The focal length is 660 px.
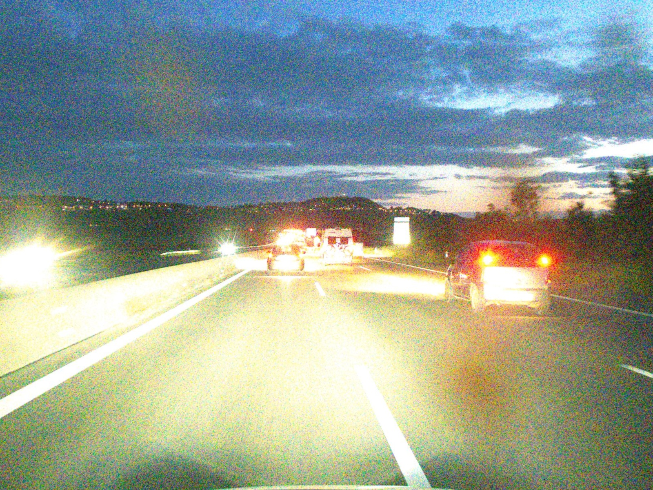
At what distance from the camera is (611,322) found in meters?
13.6

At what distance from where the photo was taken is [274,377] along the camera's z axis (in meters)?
7.56

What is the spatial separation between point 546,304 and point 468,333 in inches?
112

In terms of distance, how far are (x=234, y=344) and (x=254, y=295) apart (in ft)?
31.8

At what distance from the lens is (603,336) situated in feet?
37.7

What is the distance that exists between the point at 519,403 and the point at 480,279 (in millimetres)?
8341

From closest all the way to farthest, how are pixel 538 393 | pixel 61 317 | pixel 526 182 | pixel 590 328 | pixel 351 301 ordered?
1. pixel 538 393
2. pixel 61 317
3. pixel 590 328
4. pixel 351 301
5. pixel 526 182

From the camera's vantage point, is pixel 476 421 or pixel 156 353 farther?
pixel 156 353

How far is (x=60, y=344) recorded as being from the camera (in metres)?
9.23

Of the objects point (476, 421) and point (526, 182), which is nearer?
point (476, 421)

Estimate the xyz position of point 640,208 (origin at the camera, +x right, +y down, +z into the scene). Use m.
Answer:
(15.17, -1.66, 32.30)

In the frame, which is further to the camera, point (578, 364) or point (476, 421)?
point (578, 364)

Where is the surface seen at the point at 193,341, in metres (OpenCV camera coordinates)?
(-2.11, 1.46, 10.40)

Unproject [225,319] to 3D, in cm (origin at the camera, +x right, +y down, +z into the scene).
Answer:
(-205, 144, 1327)

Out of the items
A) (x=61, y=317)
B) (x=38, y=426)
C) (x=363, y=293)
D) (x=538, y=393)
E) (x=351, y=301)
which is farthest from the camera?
(x=363, y=293)

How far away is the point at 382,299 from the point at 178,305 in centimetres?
581

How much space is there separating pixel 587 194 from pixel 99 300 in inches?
1411

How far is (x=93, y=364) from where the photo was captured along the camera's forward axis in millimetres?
8313

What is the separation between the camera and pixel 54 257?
43062 millimetres

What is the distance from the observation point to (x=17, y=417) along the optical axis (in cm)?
578

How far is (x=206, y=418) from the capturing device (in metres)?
5.93

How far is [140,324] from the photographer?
1238 cm

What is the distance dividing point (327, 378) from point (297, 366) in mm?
751
